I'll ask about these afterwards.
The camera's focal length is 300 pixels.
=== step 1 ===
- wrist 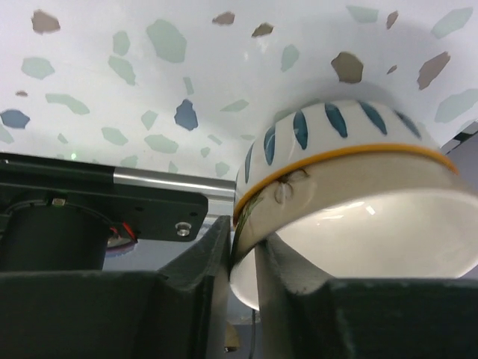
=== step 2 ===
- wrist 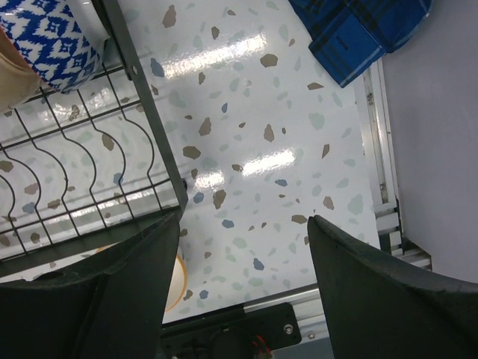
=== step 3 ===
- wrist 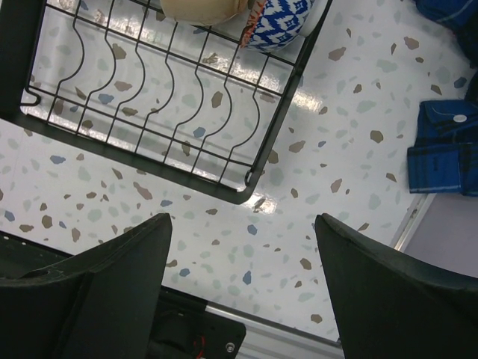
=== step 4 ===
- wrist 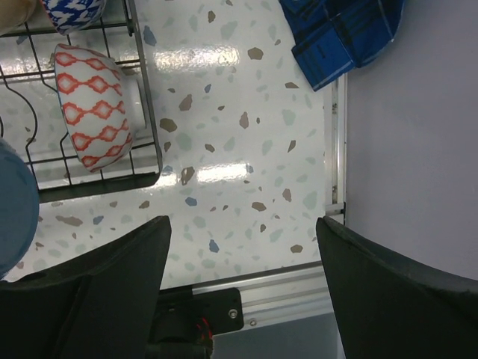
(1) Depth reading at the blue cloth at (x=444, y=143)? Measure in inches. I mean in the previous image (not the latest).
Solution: About 13.9 inches.
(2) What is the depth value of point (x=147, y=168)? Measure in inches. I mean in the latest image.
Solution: About 14.4 inches.
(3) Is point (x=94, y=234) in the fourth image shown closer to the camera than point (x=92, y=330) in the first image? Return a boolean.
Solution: False
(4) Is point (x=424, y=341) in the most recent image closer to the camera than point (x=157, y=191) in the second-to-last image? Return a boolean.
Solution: True
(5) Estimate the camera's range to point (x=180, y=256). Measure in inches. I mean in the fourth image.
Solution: About 16.1 inches.
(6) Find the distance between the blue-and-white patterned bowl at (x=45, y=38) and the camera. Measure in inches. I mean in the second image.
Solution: About 8.2 inches.
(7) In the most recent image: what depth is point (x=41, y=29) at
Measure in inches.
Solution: About 12.0 inches.
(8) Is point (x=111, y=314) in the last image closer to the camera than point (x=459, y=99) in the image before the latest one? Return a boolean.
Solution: True
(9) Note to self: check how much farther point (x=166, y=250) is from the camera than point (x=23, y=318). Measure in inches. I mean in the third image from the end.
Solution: About 2.9 inches.
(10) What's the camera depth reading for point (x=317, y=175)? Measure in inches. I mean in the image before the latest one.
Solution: About 15.1 inches.
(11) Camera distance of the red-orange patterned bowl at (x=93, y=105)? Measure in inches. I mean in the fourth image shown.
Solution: About 9.2 inches.
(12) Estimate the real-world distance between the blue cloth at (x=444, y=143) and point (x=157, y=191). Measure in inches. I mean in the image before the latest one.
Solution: About 14.4 inches.
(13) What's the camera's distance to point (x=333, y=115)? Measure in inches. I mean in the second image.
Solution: About 13.5 inches.
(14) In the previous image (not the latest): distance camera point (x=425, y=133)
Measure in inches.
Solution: About 14.4 inches.
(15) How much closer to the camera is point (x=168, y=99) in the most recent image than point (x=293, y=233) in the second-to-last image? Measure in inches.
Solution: 2.1 inches.
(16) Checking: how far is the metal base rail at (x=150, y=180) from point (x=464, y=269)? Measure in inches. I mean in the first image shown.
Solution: About 7.4 inches.
